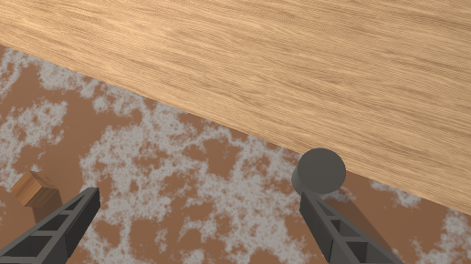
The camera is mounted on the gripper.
Relative to the gripper's fingertips, the surface at (408, 208) is positioned 20.4 cm right, 8.9 cm down and 13.8 cm forward.
The lateral offset of the cylinder from the gripper fingertips is 10.1 cm right.
The z-distance from the camera to the cube is 35.6 cm.
Measured along the approach axis, the fingertips are short of the cylinder by 11.3 cm.
Ignoring sideways offset, the surface at (42, 144) is ahead of the fingertips along the gripper's pointing direction by 25.1 cm.
The left/right gap between the gripper fingers and the cube measures 19.3 cm left.
With respect to the fingers, the surface at (42, 144) is located on the left.
